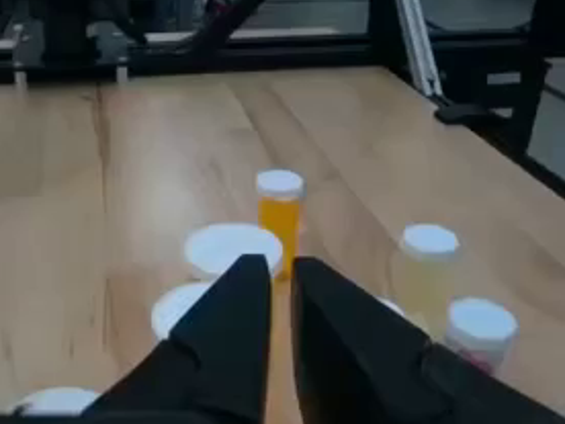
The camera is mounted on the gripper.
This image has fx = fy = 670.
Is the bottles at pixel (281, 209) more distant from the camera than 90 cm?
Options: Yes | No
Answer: No
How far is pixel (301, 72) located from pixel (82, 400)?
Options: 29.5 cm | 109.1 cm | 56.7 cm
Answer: 56.7 cm
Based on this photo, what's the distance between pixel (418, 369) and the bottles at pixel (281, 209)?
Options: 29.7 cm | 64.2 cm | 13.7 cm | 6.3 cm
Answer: 29.7 cm
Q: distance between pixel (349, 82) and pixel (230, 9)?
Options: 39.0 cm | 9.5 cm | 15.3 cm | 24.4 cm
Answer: 15.3 cm
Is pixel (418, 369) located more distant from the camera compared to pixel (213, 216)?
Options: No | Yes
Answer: No
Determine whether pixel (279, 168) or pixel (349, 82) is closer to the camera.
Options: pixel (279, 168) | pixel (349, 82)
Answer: pixel (279, 168)
